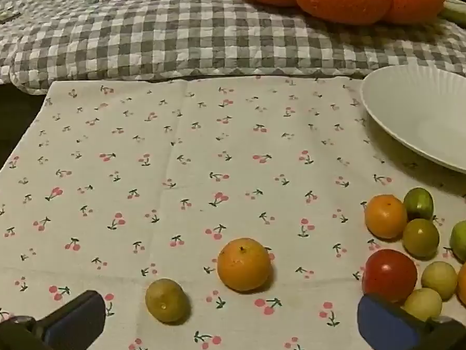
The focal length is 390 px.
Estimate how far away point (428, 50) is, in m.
0.468
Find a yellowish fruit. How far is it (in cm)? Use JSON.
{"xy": [167, 300], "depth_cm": 23.7}
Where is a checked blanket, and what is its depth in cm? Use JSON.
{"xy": [159, 29], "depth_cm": 46.6}
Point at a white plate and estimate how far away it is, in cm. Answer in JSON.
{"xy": [451, 121], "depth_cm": 39.9}
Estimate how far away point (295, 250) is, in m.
0.286
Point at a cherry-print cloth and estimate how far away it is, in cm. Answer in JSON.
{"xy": [184, 165], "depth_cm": 35.8}
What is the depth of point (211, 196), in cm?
32.9
